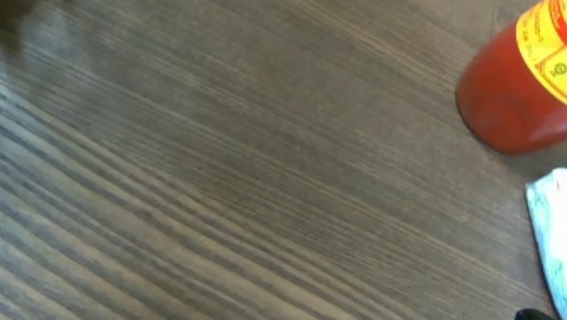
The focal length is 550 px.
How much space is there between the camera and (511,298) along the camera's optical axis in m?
0.257

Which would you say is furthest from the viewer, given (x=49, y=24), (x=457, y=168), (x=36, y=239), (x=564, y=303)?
(x=457, y=168)

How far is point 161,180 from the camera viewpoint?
8.52 inches

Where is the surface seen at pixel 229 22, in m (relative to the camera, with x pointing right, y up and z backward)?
(-0.027, 0.067, -0.266)

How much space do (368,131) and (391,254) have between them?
6.1 cm

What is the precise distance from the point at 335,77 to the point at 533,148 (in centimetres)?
10.7

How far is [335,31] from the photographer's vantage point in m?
0.291

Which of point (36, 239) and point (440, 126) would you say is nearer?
point (36, 239)

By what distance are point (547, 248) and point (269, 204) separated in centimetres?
13.7

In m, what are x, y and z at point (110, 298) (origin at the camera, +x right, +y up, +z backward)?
(-0.061, -0.049, -0.190)

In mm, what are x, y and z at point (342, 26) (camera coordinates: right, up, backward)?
(31, 72, -295)

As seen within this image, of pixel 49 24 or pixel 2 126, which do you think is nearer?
pixel 2 126

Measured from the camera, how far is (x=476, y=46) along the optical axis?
12.99 inches

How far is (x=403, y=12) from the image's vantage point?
31.9 centimetres

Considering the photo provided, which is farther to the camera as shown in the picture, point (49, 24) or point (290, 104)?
point (290, 104)

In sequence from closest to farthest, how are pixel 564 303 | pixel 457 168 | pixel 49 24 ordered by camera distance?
pixel 49 24
pixel 564 303
pixel 457 168

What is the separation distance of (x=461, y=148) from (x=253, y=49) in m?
0.118

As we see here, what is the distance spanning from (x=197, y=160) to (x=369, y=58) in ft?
0.382

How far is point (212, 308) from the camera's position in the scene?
7.96 inches

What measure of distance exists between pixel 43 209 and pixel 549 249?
0.738 ft

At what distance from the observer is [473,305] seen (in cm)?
24.7

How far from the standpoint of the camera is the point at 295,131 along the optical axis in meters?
0.252

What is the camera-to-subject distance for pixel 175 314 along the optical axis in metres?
0.196
